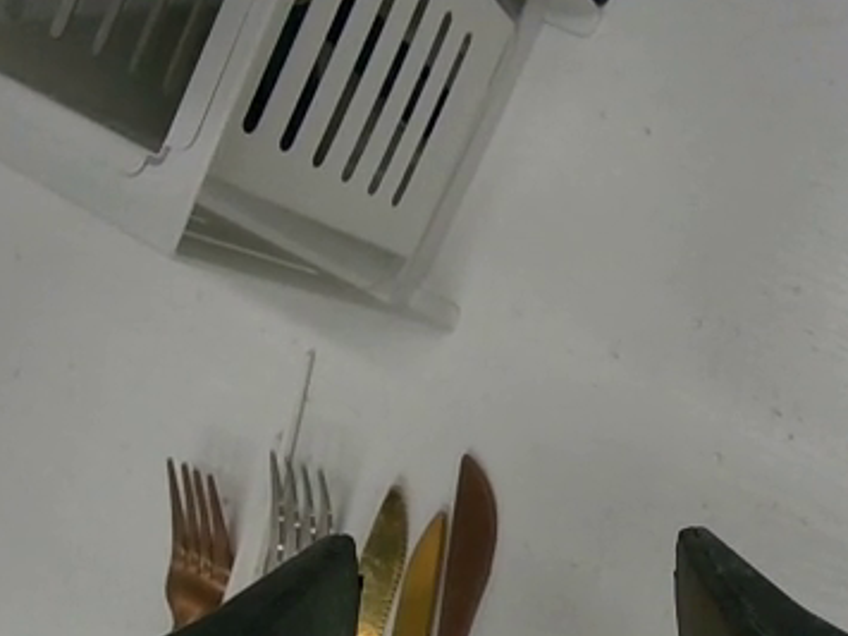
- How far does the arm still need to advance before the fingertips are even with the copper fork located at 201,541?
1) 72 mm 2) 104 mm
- 2)
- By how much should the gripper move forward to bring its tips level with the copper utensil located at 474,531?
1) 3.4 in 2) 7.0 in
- 1)
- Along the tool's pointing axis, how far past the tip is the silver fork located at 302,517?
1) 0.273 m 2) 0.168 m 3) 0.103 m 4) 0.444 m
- 3)
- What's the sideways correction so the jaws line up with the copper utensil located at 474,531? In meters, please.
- left 0.018 m
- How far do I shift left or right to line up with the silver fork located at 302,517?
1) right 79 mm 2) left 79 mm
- 2)
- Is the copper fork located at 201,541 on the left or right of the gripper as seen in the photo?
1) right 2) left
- 2)
